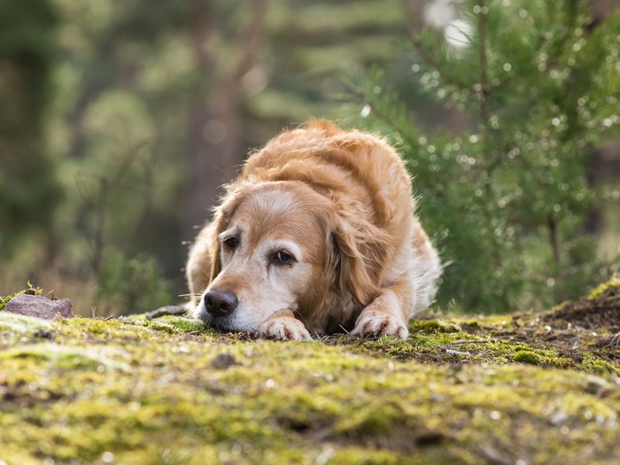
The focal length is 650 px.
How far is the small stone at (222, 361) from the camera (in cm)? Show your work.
Endpoints: (211, 366), (233, 356)
True span ≈ 9.1 cm
Apparent span = √((233 - 211)² + (366 - 356)²) = 24 px
Depth = focal length · true span / apparent span = 650 · 9.1 / 24 = 246.5 cm
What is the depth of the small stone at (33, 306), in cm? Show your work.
Endpoints: (6, 303), (72, 310)
True span ≈ 34.6 cm
Apparent span = √((72 - 6)² + (310 - 303)²) = 66 px
Depth = focal length · true span / apparent span = 650 · 34.6 / 66 = 340.8 cm
